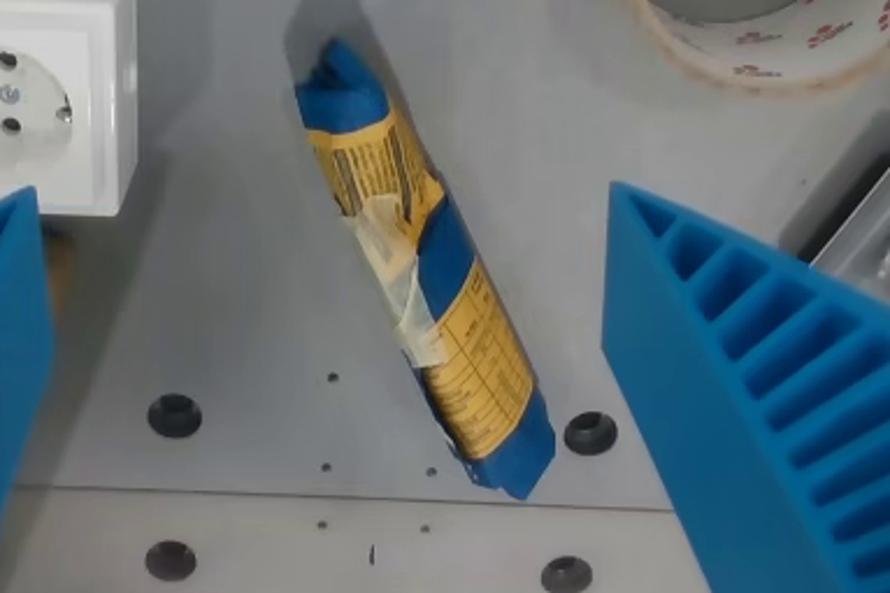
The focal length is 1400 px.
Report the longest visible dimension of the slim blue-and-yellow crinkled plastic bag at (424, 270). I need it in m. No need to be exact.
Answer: 0.16 metres
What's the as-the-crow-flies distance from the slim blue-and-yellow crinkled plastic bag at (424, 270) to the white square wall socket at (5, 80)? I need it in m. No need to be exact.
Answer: 0.13 metres
